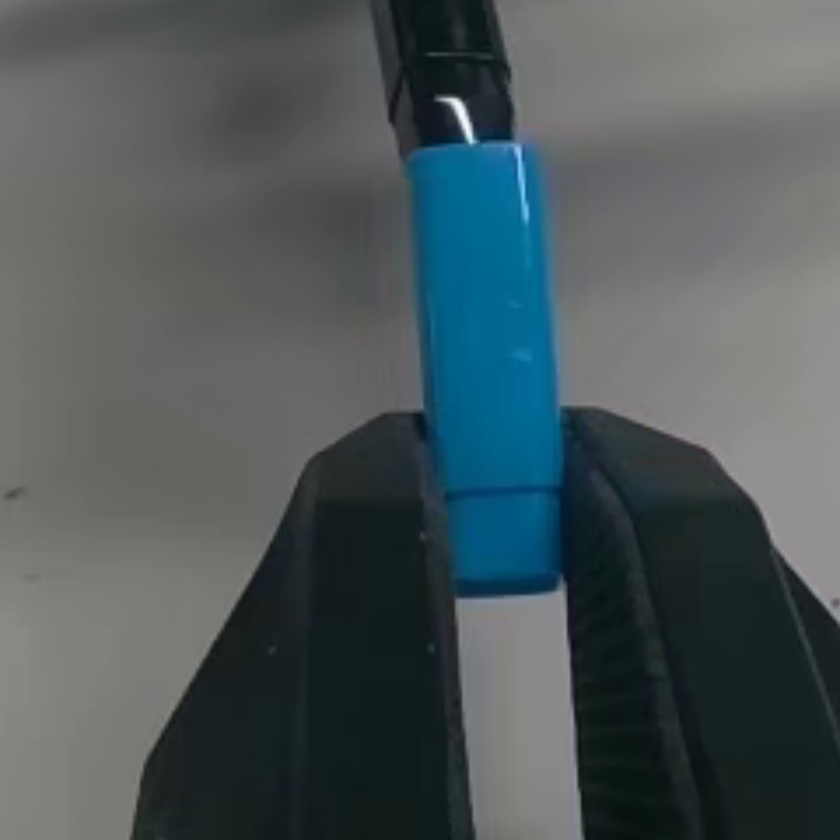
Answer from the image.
the depth at the bright blue cap? 100 millimeters
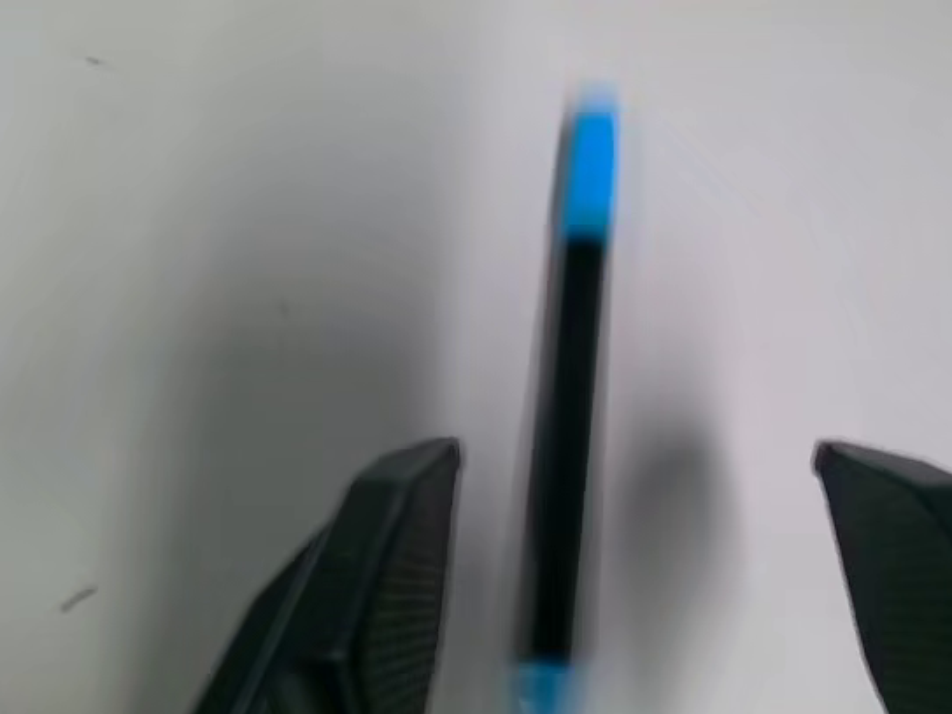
the depth at the bright blue cap? 151 millimeters
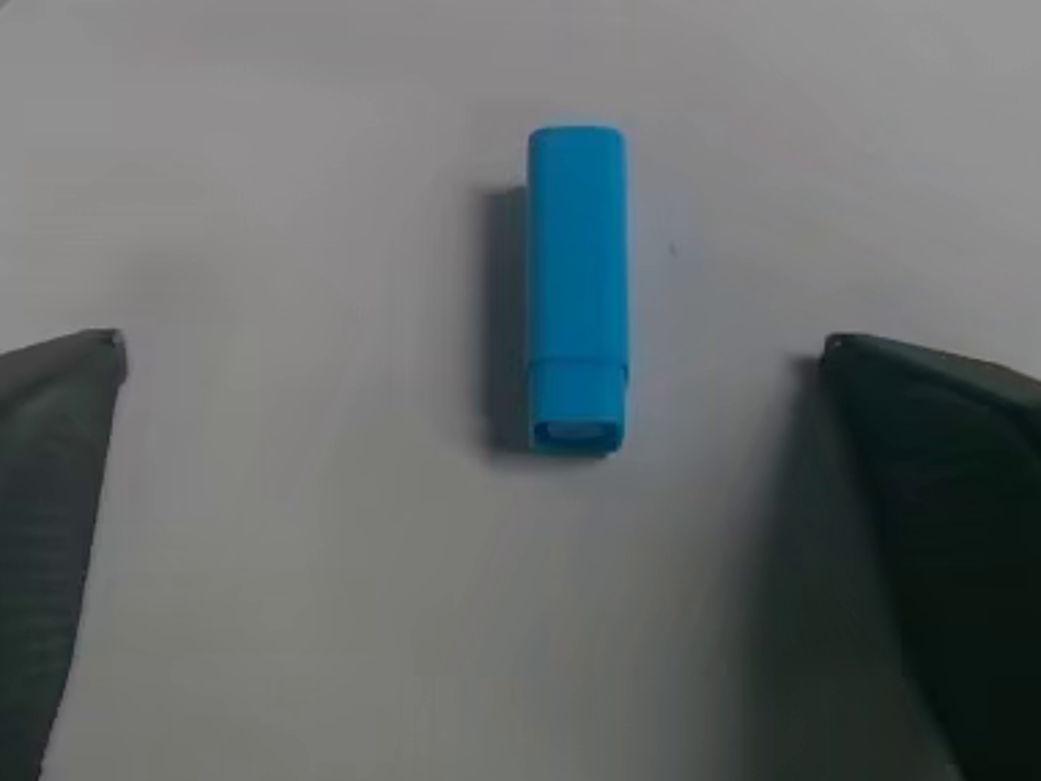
the depth at the cap? 103 millimeters
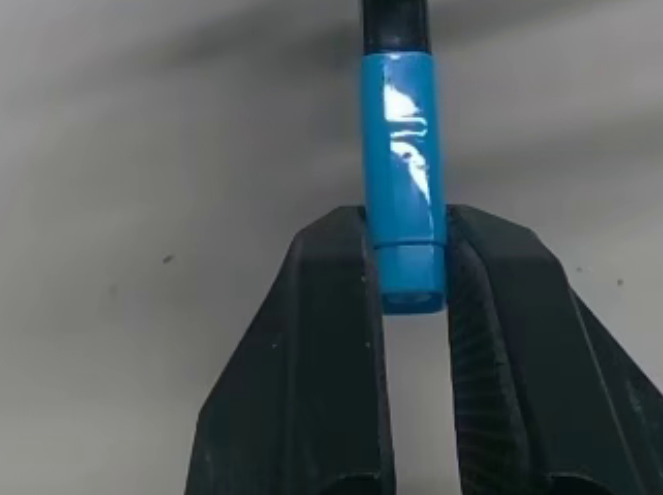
the depth at the cap? 101 millimeters
